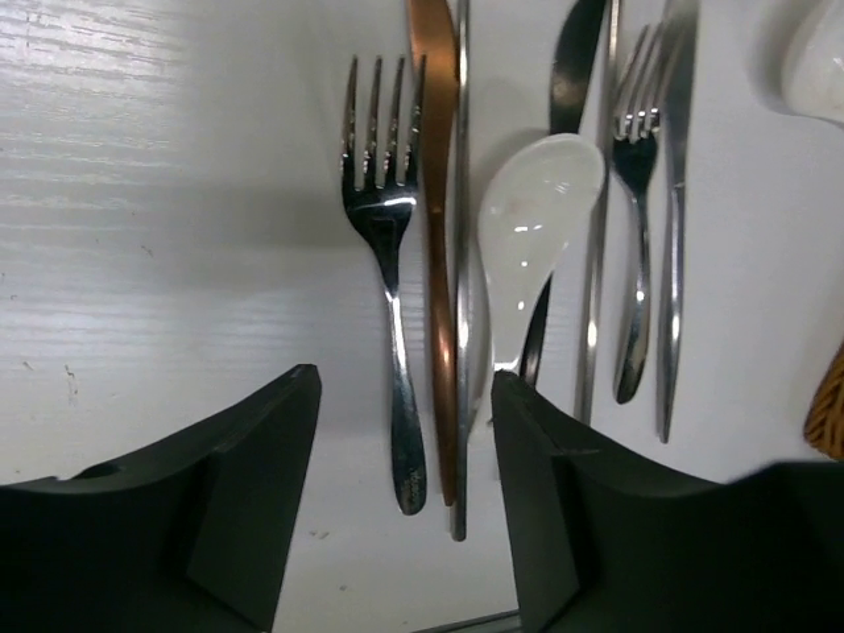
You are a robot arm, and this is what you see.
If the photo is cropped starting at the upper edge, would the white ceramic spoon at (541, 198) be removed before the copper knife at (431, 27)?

no

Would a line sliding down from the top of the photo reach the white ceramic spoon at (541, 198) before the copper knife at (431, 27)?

no

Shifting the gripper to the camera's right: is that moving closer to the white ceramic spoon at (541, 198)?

yes

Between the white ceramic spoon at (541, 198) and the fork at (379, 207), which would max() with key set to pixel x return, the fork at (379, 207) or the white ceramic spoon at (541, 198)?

the white ceramic spoon

